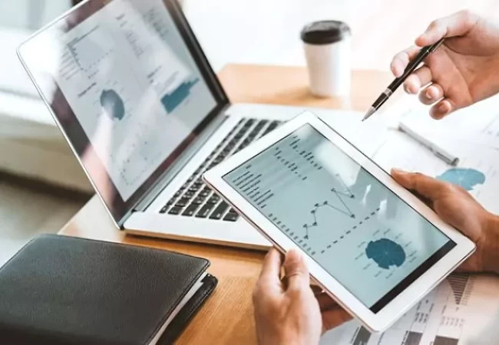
the laptop keyboard at (201, 192) distance from viewpoint	143 centimeters.
farther target (the spot at pixel (78, 255), the spot at pixel (168, 1))	The spot at pixel (168, 1).
estimated depth of the silver pen on desk at (430, 145)	144 centimeters.
range the laptop keyboard at (201, 192) to the spot at pixel (147, 54)	23 centimeters.
sensor-to-disposable coffee cup at (328, 57) distance	159 centimeters.
depth to the spot at pixel (147, 54)	152 centimeters.
the spot at pixel (290, 74) camera range	172 centimeters.
distance between the disposable coffee cup at (328, 57) and the silver pen on desk at (430, 145)	24 centimeters.
